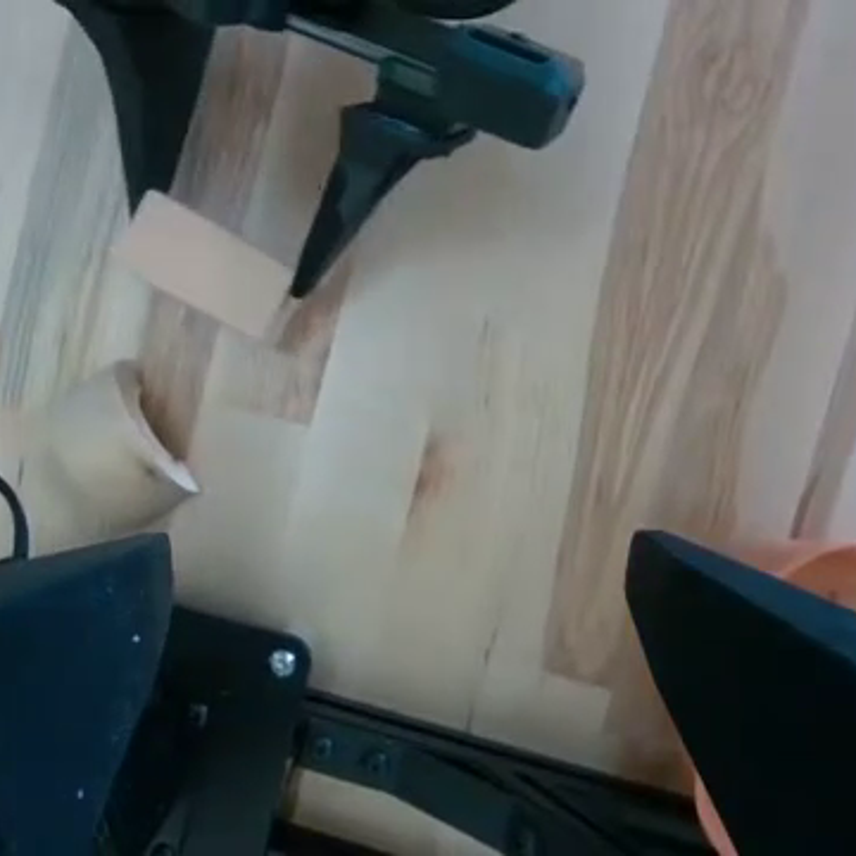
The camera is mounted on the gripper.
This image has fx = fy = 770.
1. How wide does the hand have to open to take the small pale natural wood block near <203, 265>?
Roughly 0.029 m.
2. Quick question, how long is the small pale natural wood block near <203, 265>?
Roughly 0.064 m.
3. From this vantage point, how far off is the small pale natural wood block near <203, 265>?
Roughly 0.278 m.
